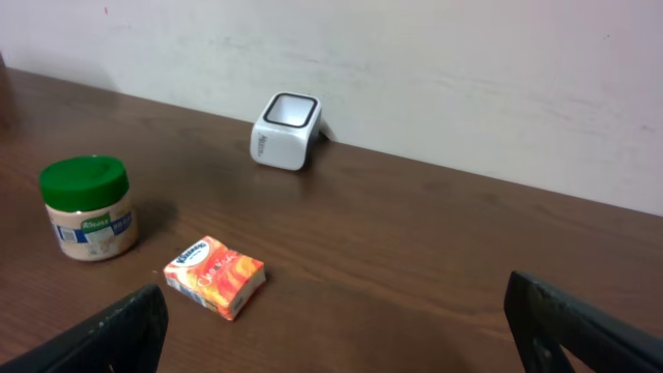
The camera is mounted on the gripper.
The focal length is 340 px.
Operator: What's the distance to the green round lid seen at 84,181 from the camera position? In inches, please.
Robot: ~11.3 inches
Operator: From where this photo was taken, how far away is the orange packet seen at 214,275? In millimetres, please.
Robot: ~283 millimetres
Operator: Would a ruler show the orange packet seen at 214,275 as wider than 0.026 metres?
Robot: Yes
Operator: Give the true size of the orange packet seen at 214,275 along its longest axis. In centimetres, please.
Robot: ~7.3 centimetres
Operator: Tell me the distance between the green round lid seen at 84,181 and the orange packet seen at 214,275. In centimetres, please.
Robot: ~14.0 centimetres
